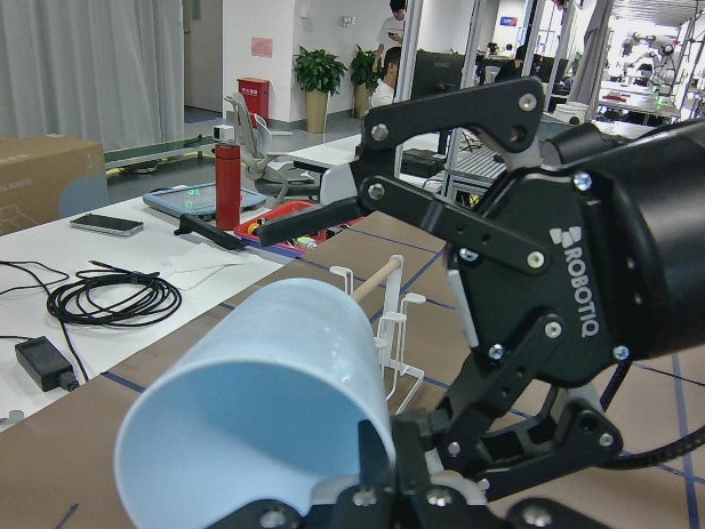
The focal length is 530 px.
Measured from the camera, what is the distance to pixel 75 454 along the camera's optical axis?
577mm

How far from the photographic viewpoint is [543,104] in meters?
0.175

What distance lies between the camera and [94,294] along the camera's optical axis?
1.026 metres

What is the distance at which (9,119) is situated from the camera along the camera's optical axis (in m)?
3.316

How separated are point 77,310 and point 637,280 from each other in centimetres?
99.5

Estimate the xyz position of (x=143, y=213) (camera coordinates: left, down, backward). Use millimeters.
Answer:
(570, -140, -1446)

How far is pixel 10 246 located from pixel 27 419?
2.379 feet

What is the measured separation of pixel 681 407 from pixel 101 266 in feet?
3.604

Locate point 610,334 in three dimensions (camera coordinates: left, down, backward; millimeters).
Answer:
(-91, 25, -187)

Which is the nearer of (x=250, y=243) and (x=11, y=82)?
(x=250, y=243)

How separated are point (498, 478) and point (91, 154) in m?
3.276

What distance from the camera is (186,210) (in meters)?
1.412

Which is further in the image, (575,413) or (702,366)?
(702,366)

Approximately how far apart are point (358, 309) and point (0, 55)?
3856mm

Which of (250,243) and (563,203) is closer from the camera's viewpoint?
(563,203)

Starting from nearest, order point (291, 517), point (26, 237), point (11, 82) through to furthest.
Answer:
point (291, 517), point (26, 237), point (11, 82)

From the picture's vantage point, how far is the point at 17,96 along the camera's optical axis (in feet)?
10.908

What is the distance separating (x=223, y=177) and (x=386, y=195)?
1.231 metres

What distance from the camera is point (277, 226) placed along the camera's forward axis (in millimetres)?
184

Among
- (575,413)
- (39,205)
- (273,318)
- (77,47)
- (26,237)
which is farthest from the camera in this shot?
(77,47)

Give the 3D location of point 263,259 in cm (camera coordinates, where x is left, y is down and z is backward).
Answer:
(21.0, -1.1, -125.2)

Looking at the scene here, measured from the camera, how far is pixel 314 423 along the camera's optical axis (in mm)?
202

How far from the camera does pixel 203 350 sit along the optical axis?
0.147 m
